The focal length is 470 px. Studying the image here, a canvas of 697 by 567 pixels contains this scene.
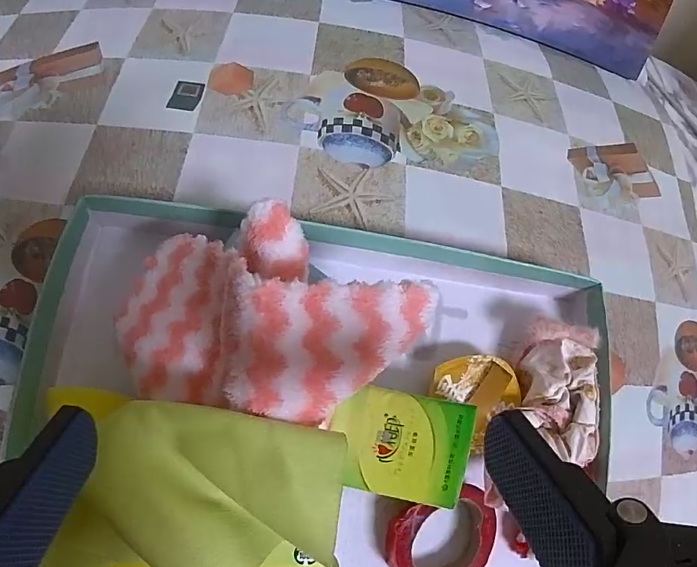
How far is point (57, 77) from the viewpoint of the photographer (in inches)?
10.19

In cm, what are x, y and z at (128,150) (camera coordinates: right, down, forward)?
(-13.0, -8.0, 24.9)

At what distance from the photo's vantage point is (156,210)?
21.2 cm

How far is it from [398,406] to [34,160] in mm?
255

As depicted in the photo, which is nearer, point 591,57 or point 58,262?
point 58,262

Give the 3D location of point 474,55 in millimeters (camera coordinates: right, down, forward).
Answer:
(105, -178, 331)

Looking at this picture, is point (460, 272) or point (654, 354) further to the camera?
point (654, 354)

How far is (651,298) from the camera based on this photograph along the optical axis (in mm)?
286

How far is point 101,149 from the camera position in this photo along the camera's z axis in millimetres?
246

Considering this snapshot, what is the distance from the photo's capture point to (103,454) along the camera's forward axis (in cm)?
13.9

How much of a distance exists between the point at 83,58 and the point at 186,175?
14.0 centimetres

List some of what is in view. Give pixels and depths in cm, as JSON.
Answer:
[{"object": "yellow-green cloth", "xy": [218, 489], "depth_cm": 14.7}, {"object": "green-rimmed tray", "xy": [49, 284], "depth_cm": 18.7}, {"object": "red tape roll", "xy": [440, 534], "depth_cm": 20.7}, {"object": "pink-and-white fuzzy cloth", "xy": [269, 338], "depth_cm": 14.2}, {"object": "crumpled pink scrunchie", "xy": [566, 384], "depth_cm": 21.4}]

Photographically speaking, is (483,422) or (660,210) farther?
(660,210)

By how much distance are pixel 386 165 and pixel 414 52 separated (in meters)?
0.114

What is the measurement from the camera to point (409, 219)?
0.268 meters

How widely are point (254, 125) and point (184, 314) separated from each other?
0.146 meters

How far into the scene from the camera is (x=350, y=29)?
31.6cm

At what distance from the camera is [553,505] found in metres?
0.078
